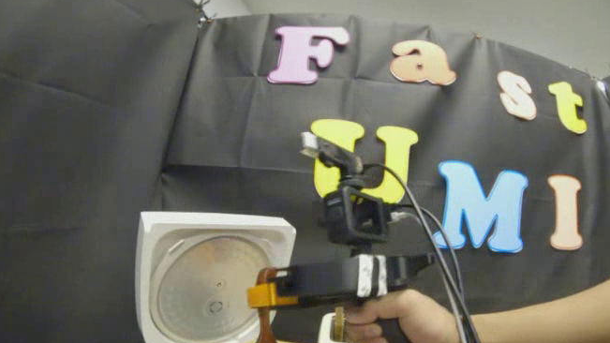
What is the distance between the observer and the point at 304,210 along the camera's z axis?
0.946m

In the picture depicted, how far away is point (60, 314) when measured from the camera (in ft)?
1.696

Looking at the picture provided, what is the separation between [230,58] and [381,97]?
61.4 centimetres

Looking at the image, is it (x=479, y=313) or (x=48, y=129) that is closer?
(x=48, y=129)

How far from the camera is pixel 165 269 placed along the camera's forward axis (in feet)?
1.058

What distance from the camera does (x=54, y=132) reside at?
0.578 meters

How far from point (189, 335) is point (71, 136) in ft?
2.204

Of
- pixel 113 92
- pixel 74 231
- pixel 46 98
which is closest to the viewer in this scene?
pixel 46 98

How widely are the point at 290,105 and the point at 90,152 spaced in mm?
689

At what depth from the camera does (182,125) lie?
1.035 meters

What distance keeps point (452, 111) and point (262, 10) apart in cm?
243.6

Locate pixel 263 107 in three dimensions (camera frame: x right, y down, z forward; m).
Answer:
(-0.145, -0.269, 1.061)

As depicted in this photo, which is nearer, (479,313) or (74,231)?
(74,231)

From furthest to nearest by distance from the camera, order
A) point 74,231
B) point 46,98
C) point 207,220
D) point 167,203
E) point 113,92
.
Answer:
point 167,203 > point 113,92 > point 74,231 > point 46,98 > point 207,220

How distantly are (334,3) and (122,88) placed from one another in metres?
2.232

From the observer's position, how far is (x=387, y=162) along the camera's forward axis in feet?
3.205

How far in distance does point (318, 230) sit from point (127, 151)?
2.224 ft

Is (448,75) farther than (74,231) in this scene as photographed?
Yes

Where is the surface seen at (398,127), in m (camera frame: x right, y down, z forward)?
(0.326, -0.182, 1.005)

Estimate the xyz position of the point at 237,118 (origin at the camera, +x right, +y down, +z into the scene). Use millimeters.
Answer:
(-238, -223, 1048)

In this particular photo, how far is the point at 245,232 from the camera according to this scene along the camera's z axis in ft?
1.340

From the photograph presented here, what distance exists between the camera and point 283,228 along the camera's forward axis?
0.457 metres

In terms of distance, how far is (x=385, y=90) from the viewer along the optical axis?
1.044m
